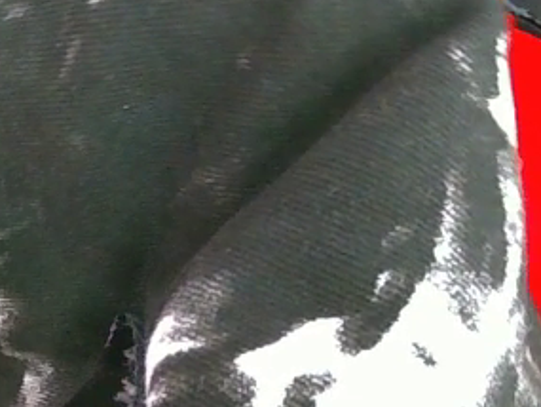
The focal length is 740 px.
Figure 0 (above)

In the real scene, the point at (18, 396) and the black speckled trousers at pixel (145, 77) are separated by 2.4 inches, point to point.
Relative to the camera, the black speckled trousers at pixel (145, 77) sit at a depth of 4.7 inches.
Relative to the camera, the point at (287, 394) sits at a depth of 3.4 inches.
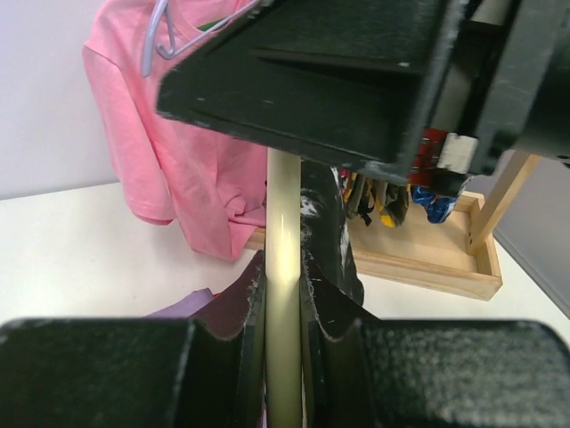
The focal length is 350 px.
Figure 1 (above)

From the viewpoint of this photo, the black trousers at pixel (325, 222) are 6.9 inches away.
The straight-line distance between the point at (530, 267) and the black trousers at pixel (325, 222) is 27.3 inches.
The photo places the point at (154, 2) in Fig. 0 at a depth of 4.6 inches.
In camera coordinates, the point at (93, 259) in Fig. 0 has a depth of 4.8 inches.
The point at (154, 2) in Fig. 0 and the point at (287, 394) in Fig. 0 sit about 2.6 inches from each other.
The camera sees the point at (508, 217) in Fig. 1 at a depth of 29.2 inches.
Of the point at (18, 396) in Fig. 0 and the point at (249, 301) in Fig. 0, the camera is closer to the point at (249, 301) in Fig. 0.
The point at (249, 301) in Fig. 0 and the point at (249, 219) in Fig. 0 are 0.5 inches apart.
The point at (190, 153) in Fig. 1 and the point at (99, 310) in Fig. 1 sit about 12.0 inches from each other.
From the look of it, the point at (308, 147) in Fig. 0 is 4.3 inches from the camera.
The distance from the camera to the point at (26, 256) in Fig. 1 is 25.4 inches.
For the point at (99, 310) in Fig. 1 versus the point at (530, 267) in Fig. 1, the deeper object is the point at (530, 267) in Fig. 1.
